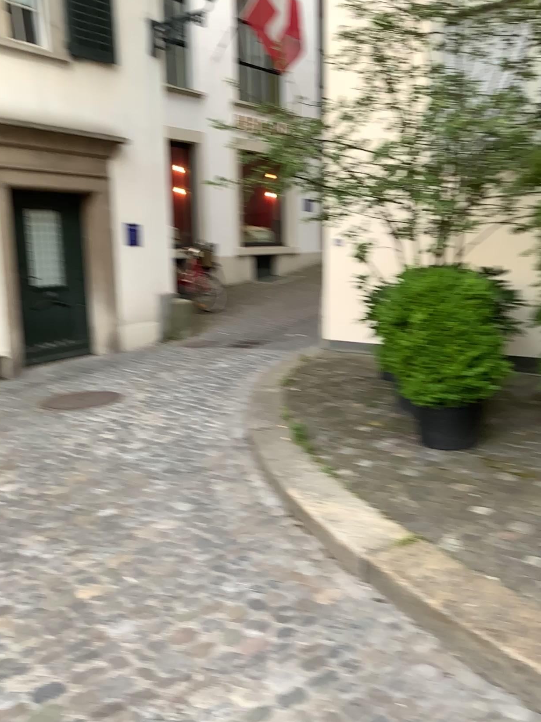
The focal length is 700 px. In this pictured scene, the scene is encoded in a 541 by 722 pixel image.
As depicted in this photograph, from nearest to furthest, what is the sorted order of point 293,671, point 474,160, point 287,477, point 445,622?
1. point 293,671
2. point 445,622
3. point 474,160
4. point 287,477

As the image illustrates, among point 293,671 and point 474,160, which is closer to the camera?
point 293,671

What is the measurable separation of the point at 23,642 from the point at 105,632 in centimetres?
29

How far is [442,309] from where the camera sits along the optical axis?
3988mm

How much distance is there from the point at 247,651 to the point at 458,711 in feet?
2.39

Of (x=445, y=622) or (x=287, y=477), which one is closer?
(x=445, y=622)

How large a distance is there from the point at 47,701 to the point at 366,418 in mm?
3078

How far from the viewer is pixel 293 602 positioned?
281 cm

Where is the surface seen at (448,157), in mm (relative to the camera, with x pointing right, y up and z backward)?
(921, 1051, -3682)

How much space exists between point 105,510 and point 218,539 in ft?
2.35

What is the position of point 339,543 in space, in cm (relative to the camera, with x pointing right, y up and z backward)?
(32, -84, -324)

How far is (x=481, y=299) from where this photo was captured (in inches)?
162

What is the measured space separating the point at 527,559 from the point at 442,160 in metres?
2.03

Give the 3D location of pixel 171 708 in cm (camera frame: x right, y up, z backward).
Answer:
(-31, -109, -218)

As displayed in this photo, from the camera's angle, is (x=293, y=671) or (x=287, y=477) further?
(x=287, y=477)

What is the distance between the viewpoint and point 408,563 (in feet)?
9.52

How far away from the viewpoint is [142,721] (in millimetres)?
2128

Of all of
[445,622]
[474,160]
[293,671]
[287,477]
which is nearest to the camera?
[293,671]

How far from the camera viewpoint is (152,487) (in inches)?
160

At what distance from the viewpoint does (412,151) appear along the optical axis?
3.71 metres

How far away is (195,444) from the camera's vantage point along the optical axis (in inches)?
191

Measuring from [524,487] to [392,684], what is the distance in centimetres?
162

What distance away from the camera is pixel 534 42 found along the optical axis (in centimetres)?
418
